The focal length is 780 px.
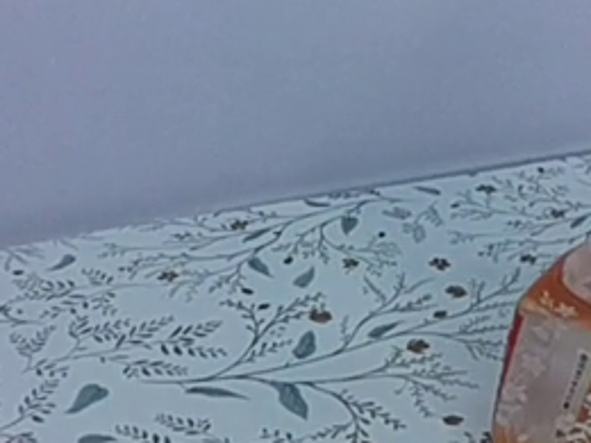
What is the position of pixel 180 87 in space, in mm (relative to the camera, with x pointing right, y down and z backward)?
(-98, -112, -645)

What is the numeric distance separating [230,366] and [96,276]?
0.154 m

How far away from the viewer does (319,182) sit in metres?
0.733

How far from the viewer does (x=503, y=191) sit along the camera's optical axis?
0.716 m

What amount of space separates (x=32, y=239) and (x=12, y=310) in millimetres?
117

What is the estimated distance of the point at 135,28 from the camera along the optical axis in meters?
0.609

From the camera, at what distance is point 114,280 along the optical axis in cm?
58.9

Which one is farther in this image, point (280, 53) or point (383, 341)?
point (280, 53)

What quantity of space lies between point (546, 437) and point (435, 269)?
0.257 metres

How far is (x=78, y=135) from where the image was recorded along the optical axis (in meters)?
0.634

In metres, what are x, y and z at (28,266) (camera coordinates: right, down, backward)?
(-0.218, 0.037, -0.607)

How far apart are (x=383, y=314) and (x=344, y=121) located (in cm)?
22.8

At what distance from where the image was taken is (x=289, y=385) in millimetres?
484

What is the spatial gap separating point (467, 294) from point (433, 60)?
9.93 inches

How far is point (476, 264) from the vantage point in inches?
23.70

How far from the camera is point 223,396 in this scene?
0.477 m

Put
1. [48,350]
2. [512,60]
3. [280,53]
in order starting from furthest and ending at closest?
[512,60] > [280,53] > [48,350]

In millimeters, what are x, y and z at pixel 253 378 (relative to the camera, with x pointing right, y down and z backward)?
(-28, 100, -491)

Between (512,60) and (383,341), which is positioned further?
(512,60)

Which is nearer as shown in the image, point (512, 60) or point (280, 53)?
point (280, 53)

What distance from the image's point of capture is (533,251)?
622mm

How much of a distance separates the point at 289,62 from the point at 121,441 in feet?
1.190

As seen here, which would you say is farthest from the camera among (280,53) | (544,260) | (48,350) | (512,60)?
(512,60)
